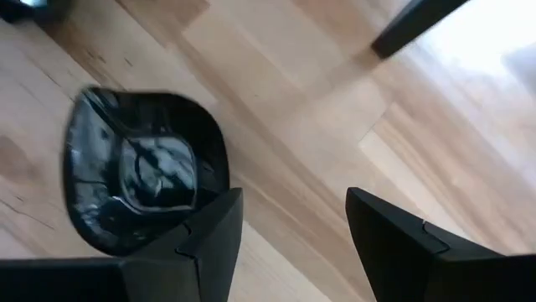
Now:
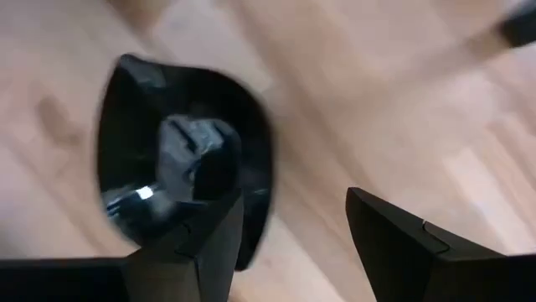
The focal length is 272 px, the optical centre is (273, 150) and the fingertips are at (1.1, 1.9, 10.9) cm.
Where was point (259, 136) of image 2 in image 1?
[215, 145]
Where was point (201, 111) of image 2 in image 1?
[158, 127]
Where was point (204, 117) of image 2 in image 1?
[161, 131]
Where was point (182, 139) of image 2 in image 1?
[142, 155]
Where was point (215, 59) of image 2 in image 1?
[165, 84]
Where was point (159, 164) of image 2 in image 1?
[123, 178]
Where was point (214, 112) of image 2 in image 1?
[170, 127]
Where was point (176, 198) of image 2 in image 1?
[142, 208]
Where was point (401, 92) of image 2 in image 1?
[315, 97]
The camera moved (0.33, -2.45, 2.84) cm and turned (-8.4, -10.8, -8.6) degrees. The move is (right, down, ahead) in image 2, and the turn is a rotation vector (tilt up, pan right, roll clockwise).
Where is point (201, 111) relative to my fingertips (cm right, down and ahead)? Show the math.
In image 1: (158, 127)
Lens distortion: small
With the camera's turn undone = (158, 127) rotated by (8.4, 10.8, 8.6) degrees = (220, 76)
Parallax in y = 76 − 111 = -35 px
Pixels from centre = 76 − 150 = -74 px
Depth = (focal length × move down − pixels from centre × move ahead) ÷ parallax = (272 × (-2.45) − (-74) × 2.84) ÷ (-35) = (-666.4 − (-210.16)) ÷ (-35) = -456.24 ÷ (-35) = 13.0 cm
Right of the camera = (x − centre x) × depth ÷ focal length = (201 − 273) × 13.0 ÷ 272 = -3.4 cm
Down from the camera = (y − centre y) × depth ÷ focal length = (111 − 150) × 13.0 ÷ 272 = -1.9 cm
From the fingertips = (right, down, depth) − fingertips = (-3.4, -1.9, 13.0) − (1.1, 1.9, 10.9) = (-4.5, -3.8, 2.1) cm
Would the fingertips close on that exact spot? no
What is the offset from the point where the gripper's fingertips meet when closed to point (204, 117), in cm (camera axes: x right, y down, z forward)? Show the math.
In image 1: (161, 131)
Lens distortion: small
With the camera's turn undone = (161, 131) rotated by (8.4, 10.8, 8.6) degrees = (222, 80)
Parallax in y = 80 − 117 = -37 px
Pixels from centre = 80 − 150 = -70 px
Depth = (focal length × move down − pixels from centre × move ahead) ÷ parallax = (272 × (-2.45) − (-70) × 2.84) ÷ (-37) = (-666.4 − (-198.8)) ÷ (-37) = -467.6 ÷ (-37) = 12.6 cm
Right of the camera = (x − centre x) × depth ÷ focal length = (204 − 273) × 12.6 ÷ 272 = -3.2 cm
Down from the camera = (y − centre y) × depth ÷ focal length = (117 − 150) × 12.6 ÷ 272 = -1.5 cm
From the fingertips = (right, down, depth) − fingertips = (-3.2, -1.5, 12.6) − (1.1, 1.9, 10.9) = (-4.3, -3.4, 1.7) cm
Would the fingertips close on that exact spot? no
